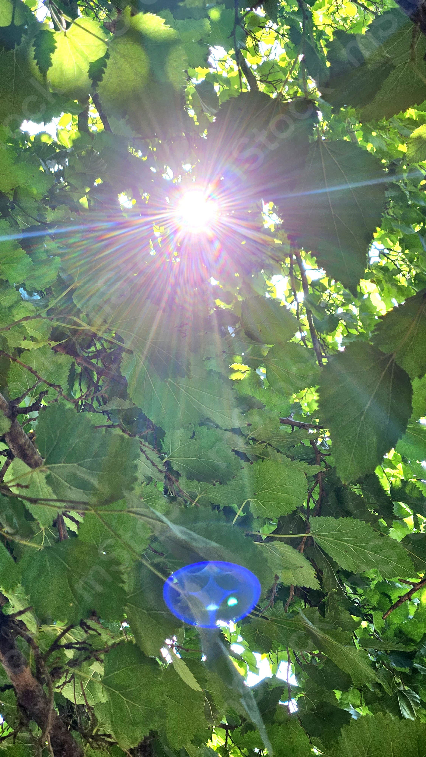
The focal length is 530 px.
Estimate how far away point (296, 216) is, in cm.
45.9
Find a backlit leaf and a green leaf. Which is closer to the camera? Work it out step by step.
Backlit leaf: at (363, 407), depth: about 37.2 cm
Green leaf: at (337, 207), depth: about 45.2 cm
Compare the depths: 37.2 < 45.2
Answer: backlit leaf
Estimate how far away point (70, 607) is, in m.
0.434
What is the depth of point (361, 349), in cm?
35.7
